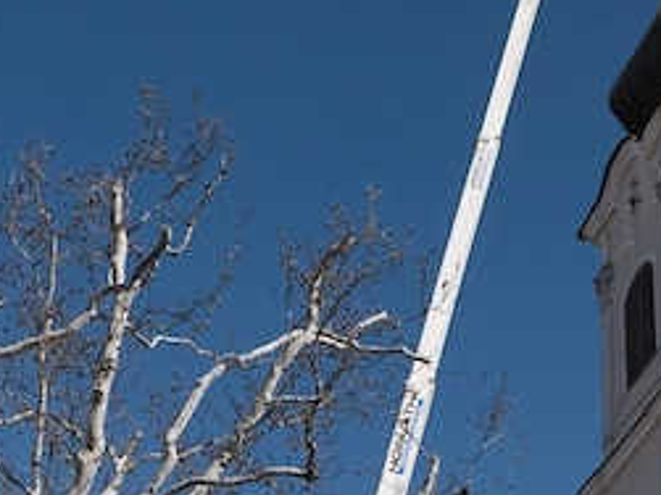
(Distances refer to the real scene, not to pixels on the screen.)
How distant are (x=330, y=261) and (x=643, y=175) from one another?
1617 cm

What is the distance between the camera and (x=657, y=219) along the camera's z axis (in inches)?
1031

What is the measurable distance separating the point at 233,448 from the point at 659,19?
18.9 m

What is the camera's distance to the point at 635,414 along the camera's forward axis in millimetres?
25000

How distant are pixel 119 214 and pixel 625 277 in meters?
16.8

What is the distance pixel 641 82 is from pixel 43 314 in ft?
62.5

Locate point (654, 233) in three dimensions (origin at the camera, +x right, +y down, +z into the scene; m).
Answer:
(5.14, -0.23, 26.20)

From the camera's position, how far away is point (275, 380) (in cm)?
1126

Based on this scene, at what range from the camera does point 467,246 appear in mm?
25253

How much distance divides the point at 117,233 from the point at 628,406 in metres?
15.6

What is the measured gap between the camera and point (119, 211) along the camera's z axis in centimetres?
1152

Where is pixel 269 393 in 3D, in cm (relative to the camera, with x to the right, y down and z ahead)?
(-40, 97, 1121)

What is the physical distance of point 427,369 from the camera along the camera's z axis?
1771cm

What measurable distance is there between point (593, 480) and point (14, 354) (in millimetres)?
16411

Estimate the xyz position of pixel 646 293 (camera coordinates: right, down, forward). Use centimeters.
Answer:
(498, 73, 2605)

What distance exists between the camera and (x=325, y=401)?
11.4 metres

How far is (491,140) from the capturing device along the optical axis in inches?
1065

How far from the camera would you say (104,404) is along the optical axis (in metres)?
10.7
